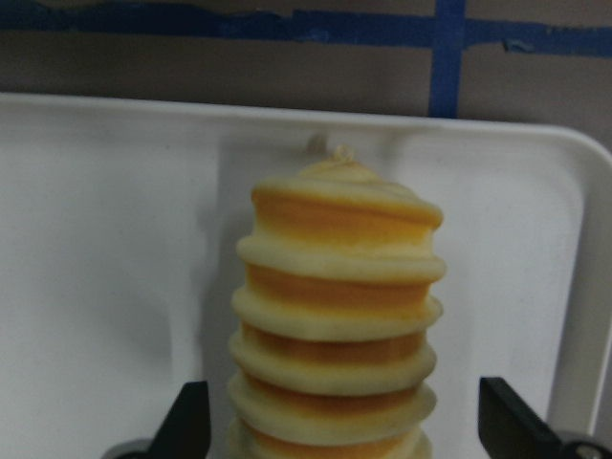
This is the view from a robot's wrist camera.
Input: What's the left-right and up-down distance between where the gripper is pointing and the tray at pixel <126, 206>? Give it in mm. A rough figure will do. Answer in JSON. Use signs: + is right and up.
Output: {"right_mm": -75, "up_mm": 66}
Input: Guess how far the tray at pixel <126, 206> is from the lens. Give it in mm. A rough figure will do. Answer in JSON.
Output: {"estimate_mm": 156}
